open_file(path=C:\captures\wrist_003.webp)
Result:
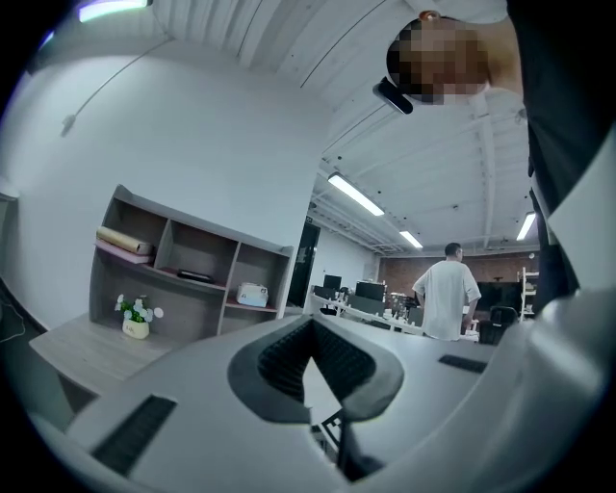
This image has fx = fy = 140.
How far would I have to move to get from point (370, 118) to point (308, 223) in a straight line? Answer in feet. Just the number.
10.7
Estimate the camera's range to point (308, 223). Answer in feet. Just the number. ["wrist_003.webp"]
14.1
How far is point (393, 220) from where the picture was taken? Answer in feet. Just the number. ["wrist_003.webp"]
10.9
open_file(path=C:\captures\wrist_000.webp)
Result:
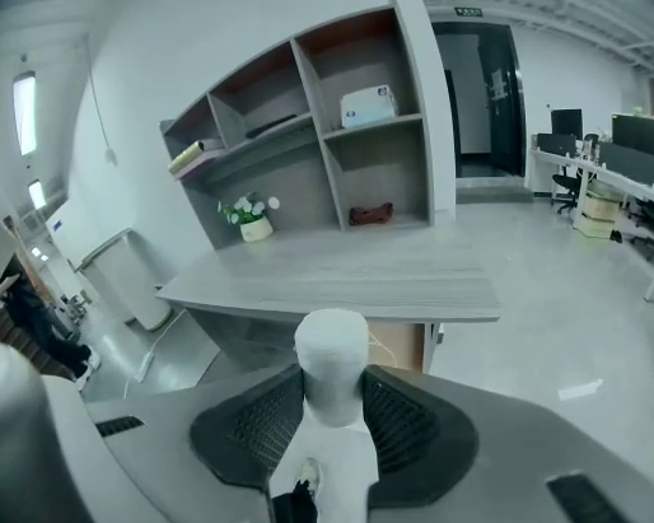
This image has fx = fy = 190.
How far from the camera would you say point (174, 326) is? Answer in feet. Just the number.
3.9
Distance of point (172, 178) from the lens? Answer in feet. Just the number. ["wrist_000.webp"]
2.6
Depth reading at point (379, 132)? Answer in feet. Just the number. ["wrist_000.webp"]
1.6
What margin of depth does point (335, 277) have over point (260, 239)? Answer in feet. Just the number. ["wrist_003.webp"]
9.3
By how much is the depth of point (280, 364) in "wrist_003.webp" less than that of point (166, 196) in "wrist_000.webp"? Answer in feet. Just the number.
2.7
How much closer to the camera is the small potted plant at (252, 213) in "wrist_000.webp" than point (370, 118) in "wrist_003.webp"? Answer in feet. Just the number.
1.7
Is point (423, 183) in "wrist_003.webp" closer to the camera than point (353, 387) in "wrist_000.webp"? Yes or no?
no
